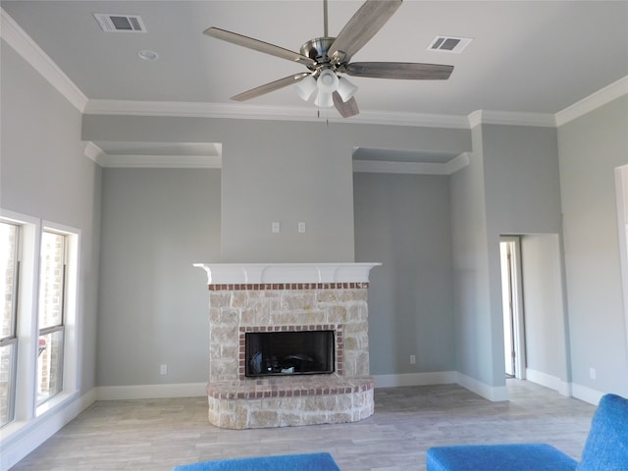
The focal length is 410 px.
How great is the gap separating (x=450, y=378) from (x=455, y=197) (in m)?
2.50

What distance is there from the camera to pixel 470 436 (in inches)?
147

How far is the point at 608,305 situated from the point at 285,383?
11.7ft

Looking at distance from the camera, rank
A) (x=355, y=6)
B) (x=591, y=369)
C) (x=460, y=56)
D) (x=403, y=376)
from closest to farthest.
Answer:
(x=355, y=6) < (x=460, y=56) < (x=591, y=369) < (x=403, y=376)

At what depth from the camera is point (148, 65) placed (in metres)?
3.72

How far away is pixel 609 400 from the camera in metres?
1.75

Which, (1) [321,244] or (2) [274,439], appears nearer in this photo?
(2) [274,439]

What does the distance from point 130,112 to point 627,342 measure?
5.85 m

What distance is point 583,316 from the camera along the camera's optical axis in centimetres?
473

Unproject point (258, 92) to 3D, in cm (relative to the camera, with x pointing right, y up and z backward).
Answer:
(-36, 94, -267)

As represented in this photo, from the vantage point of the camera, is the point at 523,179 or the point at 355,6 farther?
the point at 523,179

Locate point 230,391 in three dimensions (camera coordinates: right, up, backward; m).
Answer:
(-0.83, -1.53, -4.01)

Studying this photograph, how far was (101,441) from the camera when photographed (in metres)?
3.71

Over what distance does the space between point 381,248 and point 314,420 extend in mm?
2512

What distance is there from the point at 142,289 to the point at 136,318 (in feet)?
1.19

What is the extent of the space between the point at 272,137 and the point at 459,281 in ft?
10.4

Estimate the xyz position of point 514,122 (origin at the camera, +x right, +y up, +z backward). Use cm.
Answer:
(250, 141, -506)

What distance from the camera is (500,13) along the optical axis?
3.05m

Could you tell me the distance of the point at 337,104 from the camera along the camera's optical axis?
2885 millimetres

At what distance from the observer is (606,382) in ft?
14.5

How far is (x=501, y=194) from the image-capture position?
497 centimetres

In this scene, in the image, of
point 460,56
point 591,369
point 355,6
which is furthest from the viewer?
point 591,369

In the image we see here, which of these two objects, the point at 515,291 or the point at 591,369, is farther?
the point at 515,291
